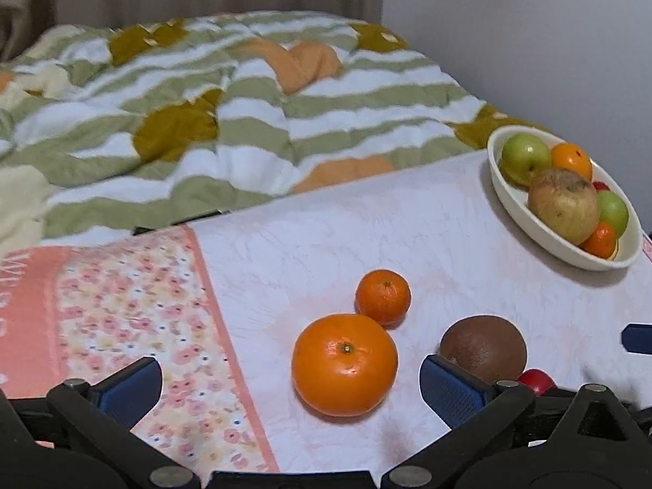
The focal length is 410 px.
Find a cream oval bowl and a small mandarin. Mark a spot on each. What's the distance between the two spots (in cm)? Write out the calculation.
Cream oval bowl: pixel (509, 202), depth ≈ 31.7 cm
Small mandarin: pixel (383, 298), depth ≈ 24.6 cm
Difference in the image plane ≈ 15.4 cm
Depth difference = 31.7 − 24.6 = 7.1 cm
Distance = √(difference in the image plane² + depth difference²) = √(15.4² + 7.1²) = 17.0 cm
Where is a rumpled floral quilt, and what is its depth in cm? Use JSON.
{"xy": [129, 118], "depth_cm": 66.3}
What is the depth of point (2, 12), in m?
0.721
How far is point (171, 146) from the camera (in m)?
0.627
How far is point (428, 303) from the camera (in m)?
0.276
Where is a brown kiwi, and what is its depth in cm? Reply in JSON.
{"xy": [483, 349], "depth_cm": 21.5}
